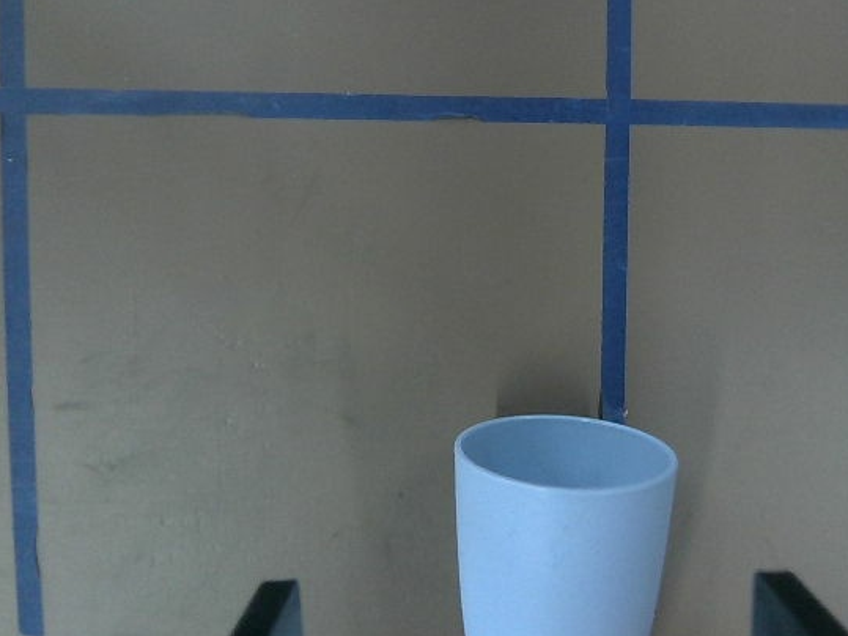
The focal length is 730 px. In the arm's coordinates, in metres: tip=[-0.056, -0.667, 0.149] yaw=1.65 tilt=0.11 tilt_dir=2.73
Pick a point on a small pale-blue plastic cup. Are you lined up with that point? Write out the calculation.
Small pale-blue plastic cup: pixel (564, 498)
Spot straight below the gripper: (494, 505)
Offset right in the image ≈ 0.019 m
Offset up in the image ≈ 0.004 m
Image right, in the arm's axes = (cos(yaw), sin(yaw)) = (cos(1.65), sin(1.65)) = (-0.079, 0.997)
Image up, in the arm's axes = (-sin(yaw), cos(yaw)) = (-0.997, -0.079)
Move = offset right × image right + offset up × image up = 0.019 × (-0.079, 0.997) + 0.004 × (-0.997, -0.079) = (-0.005, 0.019) m
New position = tip + move = (-0.056, -0.667) + (-0.005, 0.019) = (-0.061, -0.648) m
Length of the move = √((-0.005)² + 0.019²) = 0.01965 m
Lined up (within 0.02 m)? 0.01965 < 0.02, so yes
